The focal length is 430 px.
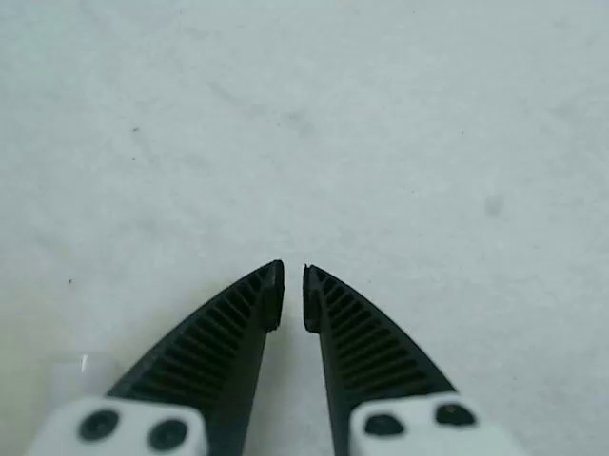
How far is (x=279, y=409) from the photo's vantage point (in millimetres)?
151

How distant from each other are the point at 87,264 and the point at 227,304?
0.080 m

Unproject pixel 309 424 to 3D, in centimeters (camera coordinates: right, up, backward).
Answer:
(-0.2, -6.8, -15.0)

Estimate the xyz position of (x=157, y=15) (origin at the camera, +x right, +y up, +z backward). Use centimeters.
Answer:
(-7.1, 9.6, -19.3)

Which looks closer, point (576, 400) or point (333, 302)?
point (333, 302)

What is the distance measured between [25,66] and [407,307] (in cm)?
18.7

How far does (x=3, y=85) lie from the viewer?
0.178m

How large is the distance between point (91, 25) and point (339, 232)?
0.468ft

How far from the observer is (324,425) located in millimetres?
150

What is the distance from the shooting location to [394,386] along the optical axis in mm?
87

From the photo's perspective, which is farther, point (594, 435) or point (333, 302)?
point (594, 435)

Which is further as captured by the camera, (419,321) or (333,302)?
(419,321)

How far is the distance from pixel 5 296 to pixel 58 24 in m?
0.120

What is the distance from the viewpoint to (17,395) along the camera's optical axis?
142 mm

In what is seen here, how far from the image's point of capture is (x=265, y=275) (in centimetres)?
13.0

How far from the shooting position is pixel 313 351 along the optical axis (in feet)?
0.516

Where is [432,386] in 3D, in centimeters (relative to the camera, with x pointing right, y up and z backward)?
(2.4, -3.2, -8.6)

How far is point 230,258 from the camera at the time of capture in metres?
0.165

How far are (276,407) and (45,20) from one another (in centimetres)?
19.1

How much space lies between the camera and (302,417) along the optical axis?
15.1 cm
